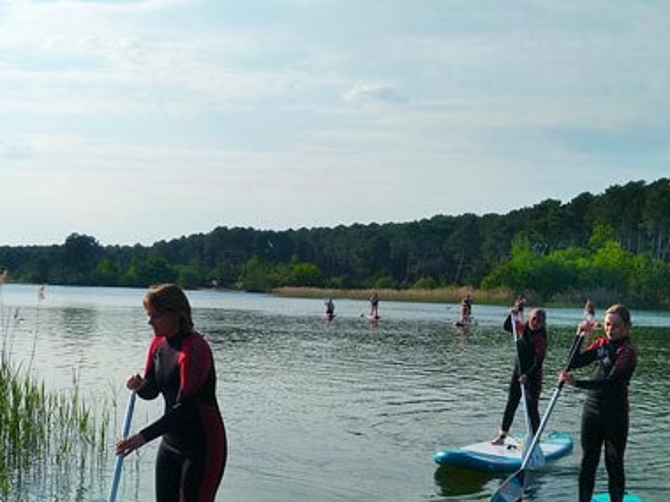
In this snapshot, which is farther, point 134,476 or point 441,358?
point 441,358

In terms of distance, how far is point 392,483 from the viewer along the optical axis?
502 inches

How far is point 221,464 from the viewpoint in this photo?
649cm

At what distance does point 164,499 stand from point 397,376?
778 inches

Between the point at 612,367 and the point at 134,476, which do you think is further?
the point at 134,476

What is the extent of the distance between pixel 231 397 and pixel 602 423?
11.6 metres

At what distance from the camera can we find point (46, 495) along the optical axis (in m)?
10.9

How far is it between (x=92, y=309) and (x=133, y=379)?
5622cm

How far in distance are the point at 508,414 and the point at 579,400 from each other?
830 centimetres

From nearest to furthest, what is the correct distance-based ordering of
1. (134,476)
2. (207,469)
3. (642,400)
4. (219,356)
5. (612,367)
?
(207,469), (612,367), (134,476), (642,400), (219,356)

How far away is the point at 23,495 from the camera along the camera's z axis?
35.2 ft

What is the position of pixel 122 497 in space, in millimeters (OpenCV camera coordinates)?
(-2416, 2811, 11279)

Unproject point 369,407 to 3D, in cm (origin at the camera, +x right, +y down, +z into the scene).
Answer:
(66, 305, 1965)

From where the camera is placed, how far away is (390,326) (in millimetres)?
51503

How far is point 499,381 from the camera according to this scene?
25857mm

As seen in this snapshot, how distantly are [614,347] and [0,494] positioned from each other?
652cm

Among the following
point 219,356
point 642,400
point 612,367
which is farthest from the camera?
point 219,356

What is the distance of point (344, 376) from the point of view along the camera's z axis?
25.4 metres

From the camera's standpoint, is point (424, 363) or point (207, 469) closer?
point (207, 469)

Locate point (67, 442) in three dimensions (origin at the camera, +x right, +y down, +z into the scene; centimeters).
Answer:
(-345, 248, 1281)

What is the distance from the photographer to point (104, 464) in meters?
12.7

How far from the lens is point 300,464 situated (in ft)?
44.9

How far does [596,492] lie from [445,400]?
971cm
